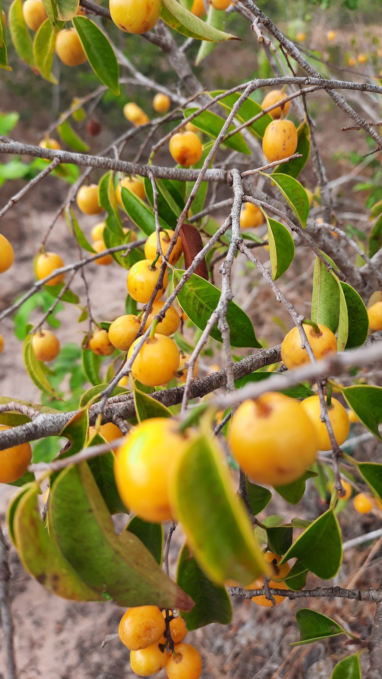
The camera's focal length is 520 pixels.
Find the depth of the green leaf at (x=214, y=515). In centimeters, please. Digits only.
13.7
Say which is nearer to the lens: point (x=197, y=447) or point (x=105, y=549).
point (x=197, y=447)
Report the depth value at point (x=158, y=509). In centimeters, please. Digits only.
14.8
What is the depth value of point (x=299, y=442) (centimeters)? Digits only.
14.7
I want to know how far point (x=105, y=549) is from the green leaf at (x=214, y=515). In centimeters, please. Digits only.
6.5
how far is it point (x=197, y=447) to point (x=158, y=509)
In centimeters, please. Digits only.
2.8
